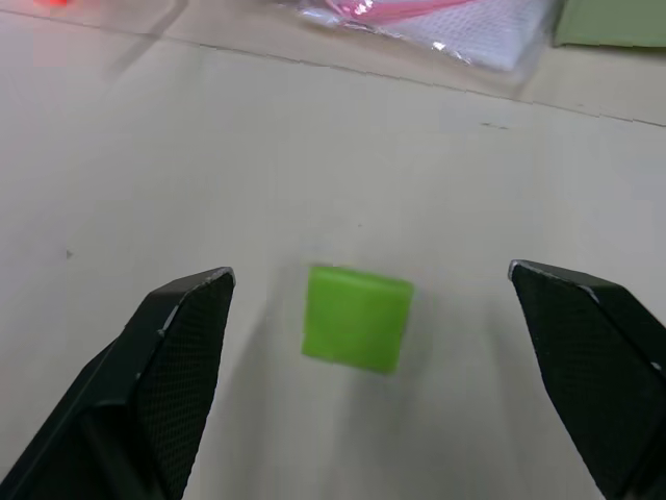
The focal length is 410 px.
<question>Compute the depth difference, point 441,97 minus point 353,323. Answer in metres. No need to be exact. Just the number.</question>
<answer>0.07</answer>
<question>How far does point 347,274 lie from the point of view of this shot (metres)? No need to be exact. Just the number.</question>
<answer>0.12</answer>
<question>Let me know whether point 356,283 is farther from the camera than 0.2 m. Answer yes or no.</question>
<answer>No.</answer>
<question>How far is point 356,283 away from point 311,436 (metres)? No need to be exact. Just the number.</question>
<answer>0.04</answer>
<question>Using depth, how far is point 353,323 from point 441,97 (metres)? No need to be exact. Just the number.</question>
<answer>0.13</answer>
